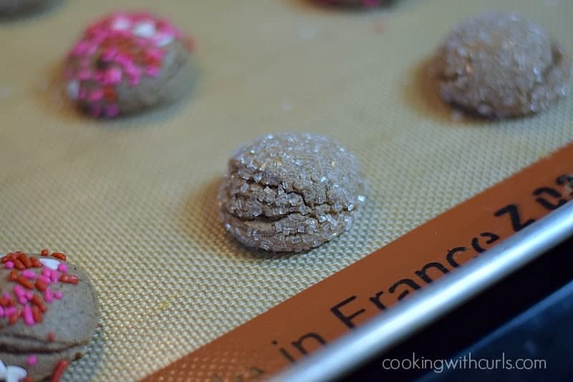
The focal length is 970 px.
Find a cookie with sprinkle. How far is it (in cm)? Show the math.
Position in the image: (129, 65)
Endpoints: (66, 79), (190, 49)
Size in the image = √((190 - 66)² + (79 - 49)²) = 128 px
True size ≈ 3.9 cm
Distance = focal length · true size / size in the image = 970 · 3.9 / 128 = 29.6 cm
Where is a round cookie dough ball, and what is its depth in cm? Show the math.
Position in the image: (290, 191)
Endpoints: (220, 206), (362, 177)
Size in the image = √((362 - 220)² + (206 - 177)²) = 145 px
True size ≈ 3.6 cm
Distance = focal length · true size / size in the image = 970 · 3.6 / 145 = 24.1 cm
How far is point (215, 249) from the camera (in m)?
0.249
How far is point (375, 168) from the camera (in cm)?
27.0
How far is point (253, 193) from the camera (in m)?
0.242
